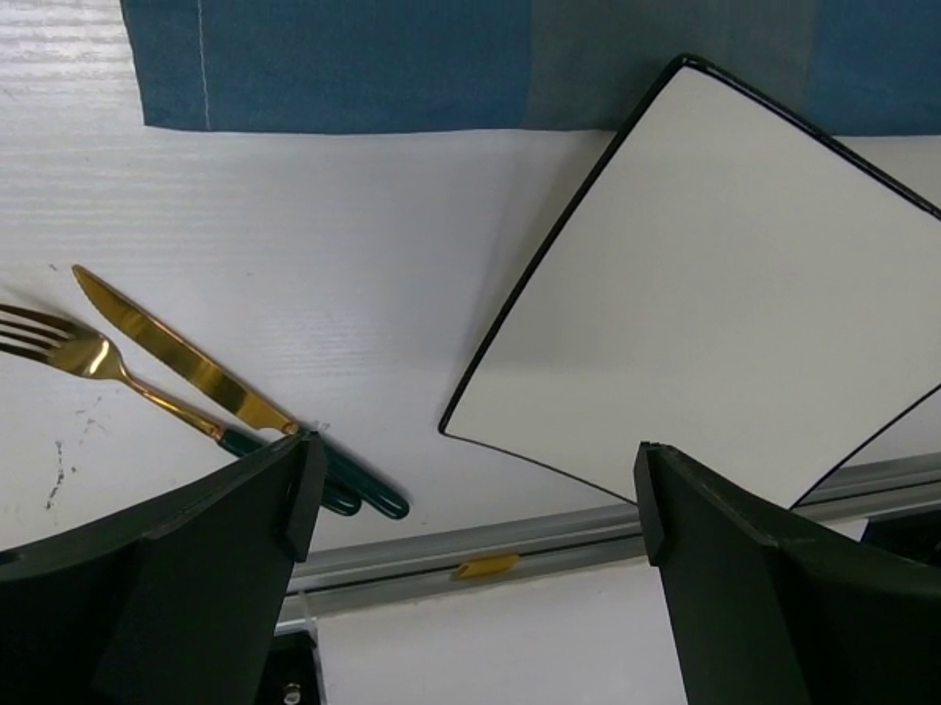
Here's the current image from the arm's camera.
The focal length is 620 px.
Query: If the camera swivels sideways, in which direction, right or left, is the knife at (120, 310) lost before it is ever centred?
Result: right
Query: Is the gripper's right side, from the camera's view, the side facing the knife at (120, 310)?
Result: no
Query: Dragging the fork at (71, 346) to the left in the image: away from the centre or toward the centre?
Result: away from the centre
Query: If the fork at (71, 346) switched sides relative to the gripper, would it end up on the camera's right?
Result: yes
